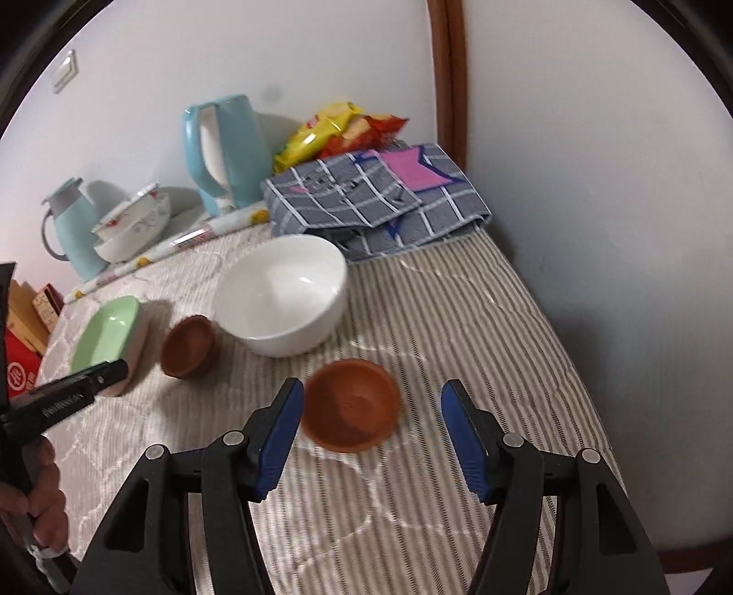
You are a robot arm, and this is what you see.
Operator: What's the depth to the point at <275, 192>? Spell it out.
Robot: thirty-two centimetres
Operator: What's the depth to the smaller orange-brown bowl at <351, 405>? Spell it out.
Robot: twenty centimetres
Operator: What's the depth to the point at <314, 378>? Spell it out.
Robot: twenty centimetres
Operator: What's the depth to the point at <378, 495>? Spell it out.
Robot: seventeen centimetres
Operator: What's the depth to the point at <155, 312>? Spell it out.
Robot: thirty-one centimetres
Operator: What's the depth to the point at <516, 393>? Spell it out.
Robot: twenty centimetres
